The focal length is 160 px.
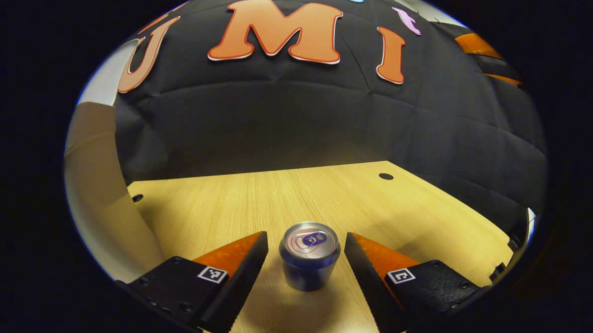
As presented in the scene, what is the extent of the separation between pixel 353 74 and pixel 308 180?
0.20 meters

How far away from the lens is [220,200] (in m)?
0.18

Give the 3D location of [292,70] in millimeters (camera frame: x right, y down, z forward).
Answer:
(-7, -142, 175)

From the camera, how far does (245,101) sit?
190mm

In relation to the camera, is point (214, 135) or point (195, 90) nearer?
point (195, 90)

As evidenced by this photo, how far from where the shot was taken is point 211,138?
0.663ft

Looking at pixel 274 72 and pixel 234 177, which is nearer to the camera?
pixel 274 72

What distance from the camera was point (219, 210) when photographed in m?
0.16

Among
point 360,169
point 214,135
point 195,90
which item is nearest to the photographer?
point 195,90

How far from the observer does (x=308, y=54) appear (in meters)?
0.16

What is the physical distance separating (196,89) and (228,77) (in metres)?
0.05

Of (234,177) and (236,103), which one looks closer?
(236,103)

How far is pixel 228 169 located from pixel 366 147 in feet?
0.81

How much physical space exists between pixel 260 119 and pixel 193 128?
3.87 inches

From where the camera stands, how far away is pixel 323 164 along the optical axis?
276 mm

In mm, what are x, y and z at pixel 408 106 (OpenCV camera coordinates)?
(231, -146, 257)

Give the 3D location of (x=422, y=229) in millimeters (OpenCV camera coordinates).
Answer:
(139, 80, 126)

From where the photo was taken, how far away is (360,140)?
273 mm

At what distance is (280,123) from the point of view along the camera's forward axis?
0.22 meters

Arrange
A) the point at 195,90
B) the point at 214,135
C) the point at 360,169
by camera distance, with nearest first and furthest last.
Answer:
the point at 195,90, the point at 214,135, the point at 360,169

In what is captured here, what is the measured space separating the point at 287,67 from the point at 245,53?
5.9 cm

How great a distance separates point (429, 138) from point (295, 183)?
14.47 inches

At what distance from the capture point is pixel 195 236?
0.12 metres
